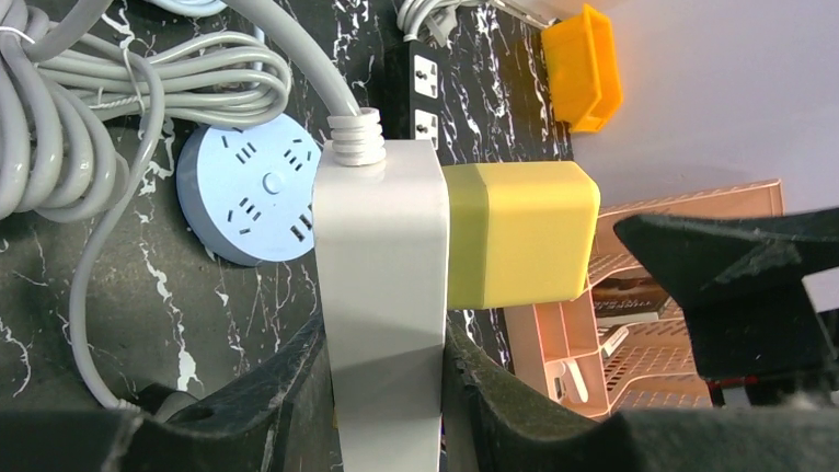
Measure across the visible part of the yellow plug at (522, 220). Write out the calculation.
Actual size: about 4.2 cm
Endpoints: (521, 162), (525, 303)
Size in pixels = sqrt((525 - 521)^2 + (303 - 162)^2) = 141 px
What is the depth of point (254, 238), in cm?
31.2
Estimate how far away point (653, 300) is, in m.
0.635
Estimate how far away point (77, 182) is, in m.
0.193
